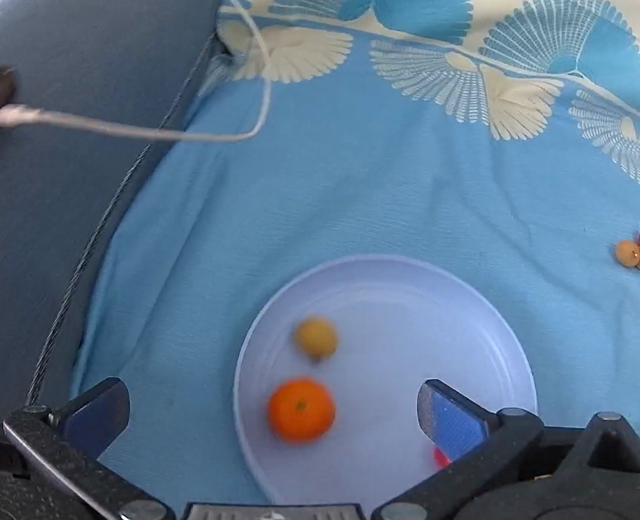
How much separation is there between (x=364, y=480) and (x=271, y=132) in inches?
12.13

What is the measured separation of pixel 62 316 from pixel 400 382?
215 mm

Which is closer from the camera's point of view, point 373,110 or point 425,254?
point 425,254

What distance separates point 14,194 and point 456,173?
1.164 ft

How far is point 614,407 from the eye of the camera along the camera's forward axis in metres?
0.280

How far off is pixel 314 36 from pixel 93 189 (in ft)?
1.225

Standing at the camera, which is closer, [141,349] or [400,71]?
[141,349]

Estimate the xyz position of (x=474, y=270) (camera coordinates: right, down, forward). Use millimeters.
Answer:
(123, 8, 339)

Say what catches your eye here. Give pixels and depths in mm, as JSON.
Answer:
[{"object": "yellowish fruit", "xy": [316, 337], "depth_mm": 270}, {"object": "plate", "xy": [498, 319], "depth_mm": 289}, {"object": "small orange", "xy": [301, 409], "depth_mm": 228}]

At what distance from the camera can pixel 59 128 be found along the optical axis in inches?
8.36

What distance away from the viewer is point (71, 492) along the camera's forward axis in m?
0.059

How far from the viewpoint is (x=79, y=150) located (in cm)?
23.3

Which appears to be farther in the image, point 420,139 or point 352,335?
point 420,139

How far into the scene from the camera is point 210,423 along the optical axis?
9.59 inches

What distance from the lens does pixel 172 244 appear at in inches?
12.50

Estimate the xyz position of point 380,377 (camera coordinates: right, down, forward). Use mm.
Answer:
(39, 74, 273)

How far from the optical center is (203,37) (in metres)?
0.413

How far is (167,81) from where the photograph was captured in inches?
13.44
